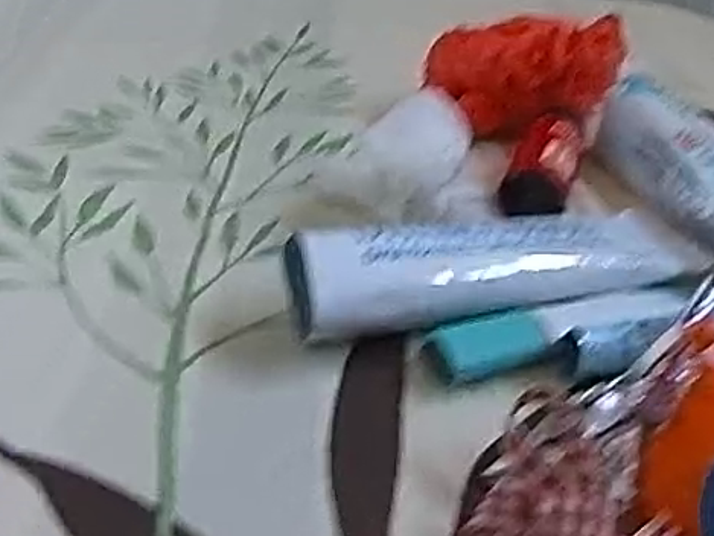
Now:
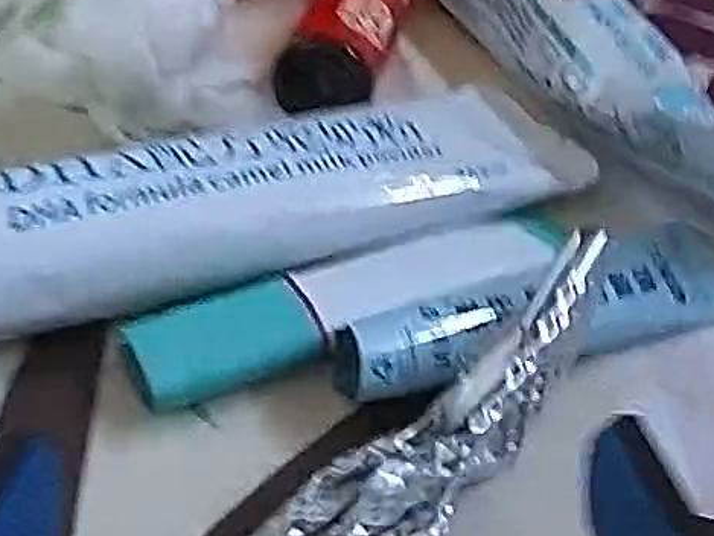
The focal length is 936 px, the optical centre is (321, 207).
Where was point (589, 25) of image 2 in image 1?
[707, 169]
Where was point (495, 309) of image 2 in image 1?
[658, 326]
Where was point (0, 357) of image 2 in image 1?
[338, 350]
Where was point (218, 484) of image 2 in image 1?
[489, 426]
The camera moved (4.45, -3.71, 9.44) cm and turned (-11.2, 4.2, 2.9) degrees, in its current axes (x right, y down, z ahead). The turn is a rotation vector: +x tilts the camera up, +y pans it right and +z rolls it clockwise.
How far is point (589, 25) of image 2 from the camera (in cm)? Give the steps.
Match in image 1: (707, 169)
Lens distortion: too large to triangulate
Depth by eye ≈ 20.3 cm
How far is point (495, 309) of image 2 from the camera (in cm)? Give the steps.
Match in image 1: (658, 326)
Lens distortion: too large to triangulate
Depth by eye ≈ 15.5 cm
